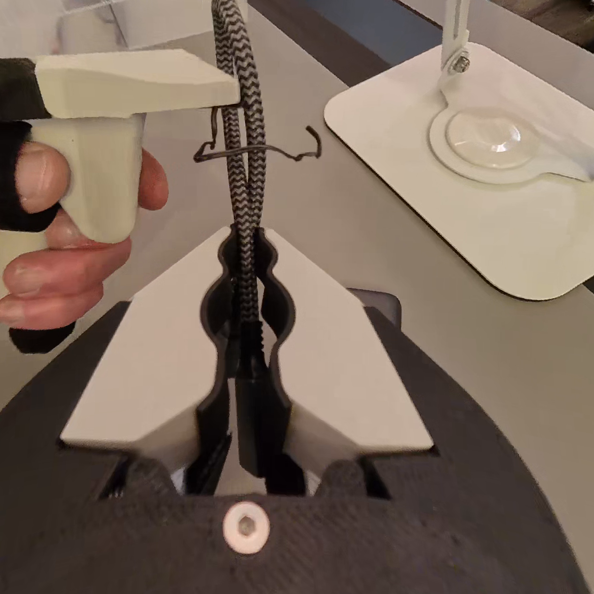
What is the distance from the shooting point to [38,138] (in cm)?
10.5

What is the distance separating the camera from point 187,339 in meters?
0.08

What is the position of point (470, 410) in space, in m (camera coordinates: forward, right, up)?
(0.077, 0.031, -0.020)

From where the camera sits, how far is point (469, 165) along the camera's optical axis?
288mm

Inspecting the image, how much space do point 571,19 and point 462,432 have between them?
7.230 ft

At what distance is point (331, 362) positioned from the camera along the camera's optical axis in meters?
0.08

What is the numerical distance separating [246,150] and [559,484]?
22.0 cm

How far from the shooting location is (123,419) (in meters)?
0.07

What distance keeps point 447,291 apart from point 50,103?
0.771 ft

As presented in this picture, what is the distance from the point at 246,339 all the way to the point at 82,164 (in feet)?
0.26

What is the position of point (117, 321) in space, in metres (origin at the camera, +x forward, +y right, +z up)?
(0.084, -0.043, -0.005)

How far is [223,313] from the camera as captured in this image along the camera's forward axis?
0.345ft

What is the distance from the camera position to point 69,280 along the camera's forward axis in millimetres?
148

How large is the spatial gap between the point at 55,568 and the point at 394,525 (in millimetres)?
43

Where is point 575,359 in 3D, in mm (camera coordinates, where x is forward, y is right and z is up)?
(240, 151, -32)

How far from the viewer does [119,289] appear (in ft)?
0.83

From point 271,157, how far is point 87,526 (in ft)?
0.97

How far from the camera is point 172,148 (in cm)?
30.9
